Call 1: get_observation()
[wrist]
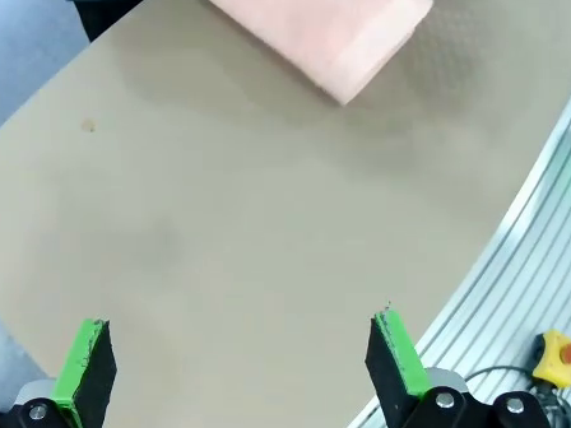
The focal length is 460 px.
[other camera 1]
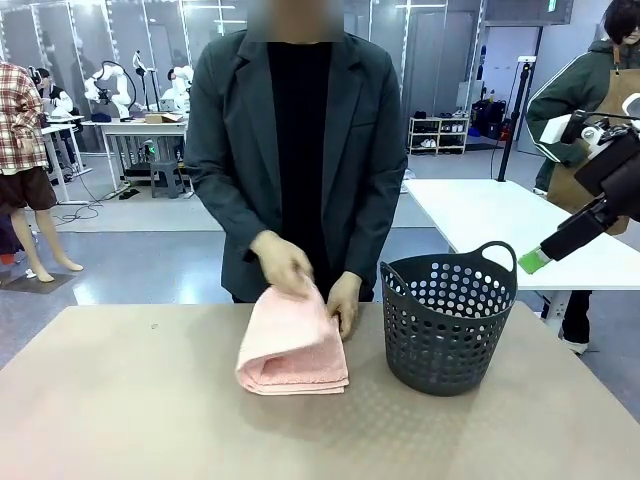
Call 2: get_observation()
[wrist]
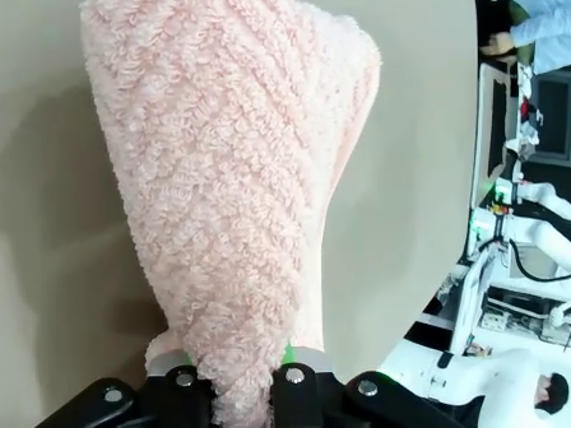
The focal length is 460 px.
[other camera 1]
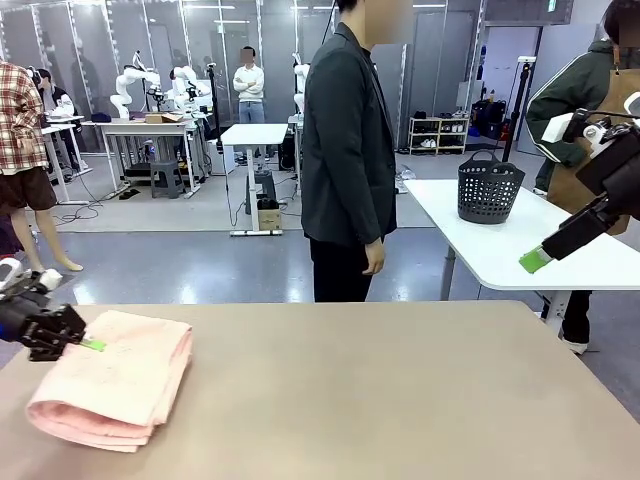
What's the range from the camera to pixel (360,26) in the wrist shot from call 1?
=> about 52.7 centimetres
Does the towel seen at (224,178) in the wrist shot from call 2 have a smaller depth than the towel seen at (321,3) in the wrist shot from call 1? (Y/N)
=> Y
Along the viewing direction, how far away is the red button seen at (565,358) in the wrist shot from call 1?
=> about 62.8 centimetres
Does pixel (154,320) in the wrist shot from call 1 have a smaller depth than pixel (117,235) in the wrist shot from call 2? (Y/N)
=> N
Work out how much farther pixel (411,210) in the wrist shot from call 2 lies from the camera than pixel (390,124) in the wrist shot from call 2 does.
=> about 11.3 centimetres
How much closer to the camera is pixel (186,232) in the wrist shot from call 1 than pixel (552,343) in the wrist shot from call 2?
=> 370.6 centimetres
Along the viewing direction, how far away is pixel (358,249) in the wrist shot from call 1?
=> about 56.2 centimetres
